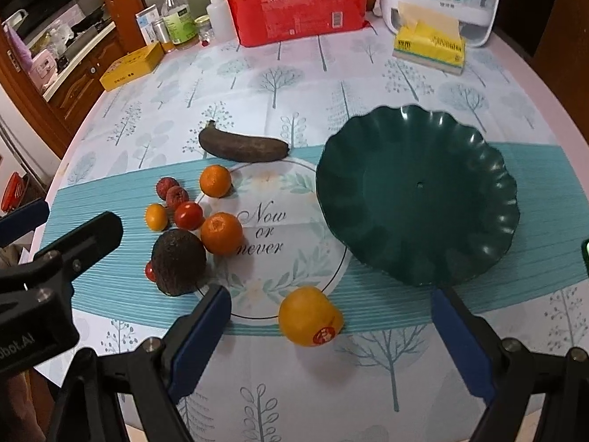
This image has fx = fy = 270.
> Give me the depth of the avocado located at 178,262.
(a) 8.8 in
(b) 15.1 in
a
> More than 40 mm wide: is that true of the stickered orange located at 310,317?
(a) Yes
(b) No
a
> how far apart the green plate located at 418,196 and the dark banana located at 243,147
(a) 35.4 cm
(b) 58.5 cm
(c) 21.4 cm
c
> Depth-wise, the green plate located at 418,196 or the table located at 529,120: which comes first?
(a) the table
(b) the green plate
b
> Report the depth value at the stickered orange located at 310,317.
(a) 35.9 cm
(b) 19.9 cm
b
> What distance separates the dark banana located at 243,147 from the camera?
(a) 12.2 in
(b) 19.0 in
a
